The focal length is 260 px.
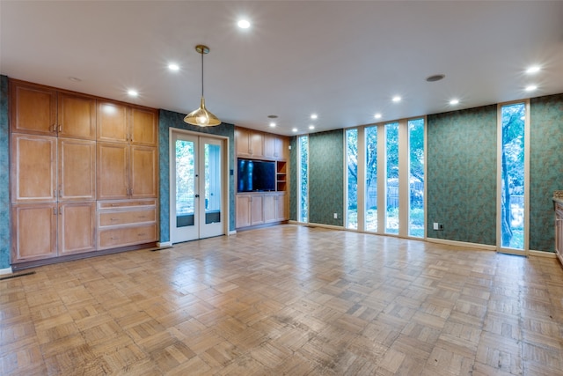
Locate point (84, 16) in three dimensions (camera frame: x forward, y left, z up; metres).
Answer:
(2.18, 1.62, 1.41)

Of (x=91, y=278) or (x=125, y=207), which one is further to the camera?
(x=125, y=207)

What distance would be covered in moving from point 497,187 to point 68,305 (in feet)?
20.4

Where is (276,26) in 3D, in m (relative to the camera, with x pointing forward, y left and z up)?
(2.32, 0.04, 1.41)

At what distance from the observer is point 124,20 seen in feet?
7.32

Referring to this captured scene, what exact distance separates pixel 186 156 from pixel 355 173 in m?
3.89

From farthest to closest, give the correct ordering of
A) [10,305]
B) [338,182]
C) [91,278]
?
[338,182]
[91,278]
[10,305]

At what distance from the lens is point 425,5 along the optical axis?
2.04m

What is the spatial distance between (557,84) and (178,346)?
18.0ft

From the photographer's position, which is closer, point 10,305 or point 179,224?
point 10,305

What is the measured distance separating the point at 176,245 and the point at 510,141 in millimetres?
6202

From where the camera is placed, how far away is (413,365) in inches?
66.2

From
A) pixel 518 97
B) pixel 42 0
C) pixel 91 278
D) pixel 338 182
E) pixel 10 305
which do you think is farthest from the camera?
pixel 338 182

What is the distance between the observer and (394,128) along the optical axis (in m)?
5.79

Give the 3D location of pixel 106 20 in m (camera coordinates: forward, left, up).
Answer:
(2.23, 1.48, 1.41)

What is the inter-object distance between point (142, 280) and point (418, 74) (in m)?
4.25

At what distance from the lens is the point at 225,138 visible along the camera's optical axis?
19.7 feet

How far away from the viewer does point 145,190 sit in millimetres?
4742

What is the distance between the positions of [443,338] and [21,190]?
16.6ft

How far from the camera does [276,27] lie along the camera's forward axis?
233 cm

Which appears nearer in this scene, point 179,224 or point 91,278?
point 91,278

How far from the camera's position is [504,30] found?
93.1 inches

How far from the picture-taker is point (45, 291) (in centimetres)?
285
